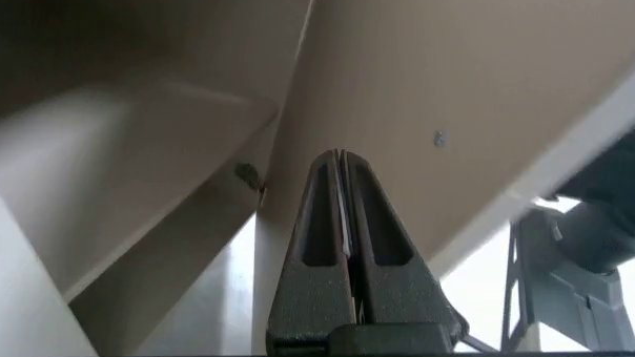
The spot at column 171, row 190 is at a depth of 39.9 centimeters.
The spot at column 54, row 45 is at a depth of 50.6 centimeters.
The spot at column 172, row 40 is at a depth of 54.8 centimeters.
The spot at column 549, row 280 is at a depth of 43.4 centimeters.
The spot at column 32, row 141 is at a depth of 39.0 centimeters.
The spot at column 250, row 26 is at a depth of 47.9 centimeters.
